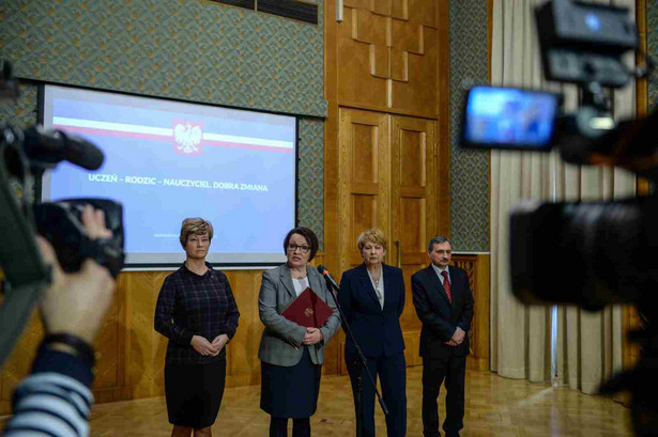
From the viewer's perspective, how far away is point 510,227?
1120mm

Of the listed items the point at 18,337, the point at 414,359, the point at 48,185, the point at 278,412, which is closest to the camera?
the point at 18,337

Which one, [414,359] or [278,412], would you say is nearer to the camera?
[278,412]

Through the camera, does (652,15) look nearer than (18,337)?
No

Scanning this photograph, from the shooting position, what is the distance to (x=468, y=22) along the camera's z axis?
7355 mm

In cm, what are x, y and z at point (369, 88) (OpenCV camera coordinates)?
(46, -148, 692)

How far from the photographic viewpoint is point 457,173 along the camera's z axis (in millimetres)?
7391

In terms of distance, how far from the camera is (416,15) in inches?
287

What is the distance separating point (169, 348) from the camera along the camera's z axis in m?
3.36

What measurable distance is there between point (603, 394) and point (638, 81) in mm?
5222

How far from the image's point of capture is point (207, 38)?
594cm

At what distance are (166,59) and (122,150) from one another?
986mm

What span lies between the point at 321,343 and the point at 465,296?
1.30 meters

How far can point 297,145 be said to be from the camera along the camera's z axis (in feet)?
21.1

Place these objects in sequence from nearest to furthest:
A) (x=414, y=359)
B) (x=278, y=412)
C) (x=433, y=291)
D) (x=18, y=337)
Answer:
(x=18, y=337)
(x=278, y=412)
(x=433, y=291)
(x=414, y=359)

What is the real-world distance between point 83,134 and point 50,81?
497 millimetres

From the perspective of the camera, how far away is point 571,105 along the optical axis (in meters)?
6.04

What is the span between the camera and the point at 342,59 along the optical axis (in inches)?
265

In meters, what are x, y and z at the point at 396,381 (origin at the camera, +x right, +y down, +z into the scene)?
(0.42, 1.02, 3.80)

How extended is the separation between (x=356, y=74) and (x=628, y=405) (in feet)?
20.1

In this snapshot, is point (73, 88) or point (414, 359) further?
point (414, 359)

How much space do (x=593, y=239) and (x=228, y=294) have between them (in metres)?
2.83

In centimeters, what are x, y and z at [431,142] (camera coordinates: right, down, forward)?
(124, -92, 738)
